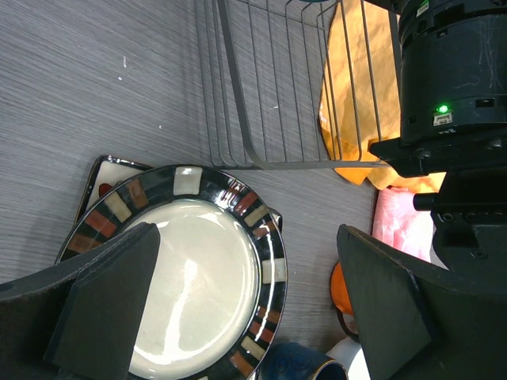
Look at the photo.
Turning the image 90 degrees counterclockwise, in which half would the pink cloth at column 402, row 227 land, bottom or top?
top
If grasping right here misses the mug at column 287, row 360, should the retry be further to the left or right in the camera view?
right
